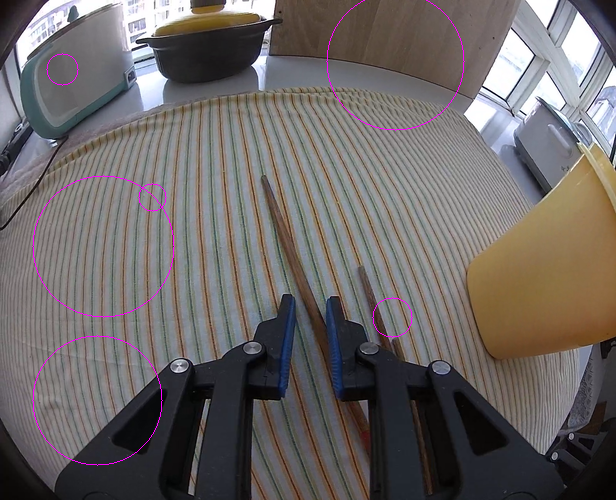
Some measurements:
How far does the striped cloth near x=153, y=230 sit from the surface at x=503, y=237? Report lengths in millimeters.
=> 234
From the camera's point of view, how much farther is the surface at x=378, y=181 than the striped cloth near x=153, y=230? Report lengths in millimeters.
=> 53
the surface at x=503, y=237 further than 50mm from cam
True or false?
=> True
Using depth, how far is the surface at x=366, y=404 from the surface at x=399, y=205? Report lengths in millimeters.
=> 141
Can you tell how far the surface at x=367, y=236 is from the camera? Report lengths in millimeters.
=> 155
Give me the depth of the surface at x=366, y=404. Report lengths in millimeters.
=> 107
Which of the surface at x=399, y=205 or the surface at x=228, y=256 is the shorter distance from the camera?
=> surface at x=228, y=256
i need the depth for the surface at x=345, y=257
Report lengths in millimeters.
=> 145
